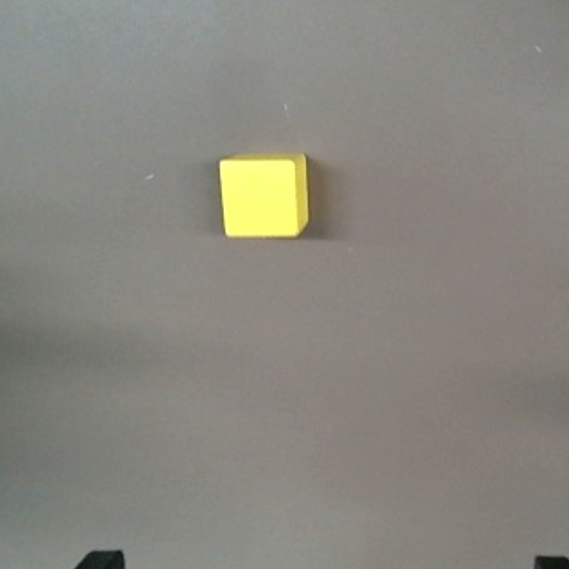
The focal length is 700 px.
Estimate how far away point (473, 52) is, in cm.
46.0
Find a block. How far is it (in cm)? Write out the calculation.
Position in the image: (263, 185)
Edge pixels: (223, 198), (307, 195)
Size in pixels = √((307 − 223)² + (198 − 195)²) = 84 px
Actual size ≈ 5.5 cm
Depth = focal length × actual size / size in pixels = 700 × 5.5 / 84 = 45.8 cm
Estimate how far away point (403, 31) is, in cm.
45.8
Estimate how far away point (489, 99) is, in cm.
46.9
